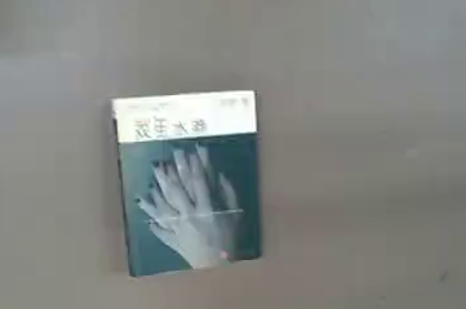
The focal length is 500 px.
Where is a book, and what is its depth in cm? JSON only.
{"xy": [187, 146], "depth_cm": 58.9}
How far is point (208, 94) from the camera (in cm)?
58.1
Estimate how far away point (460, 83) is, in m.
0.605
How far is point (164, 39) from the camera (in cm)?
58.8
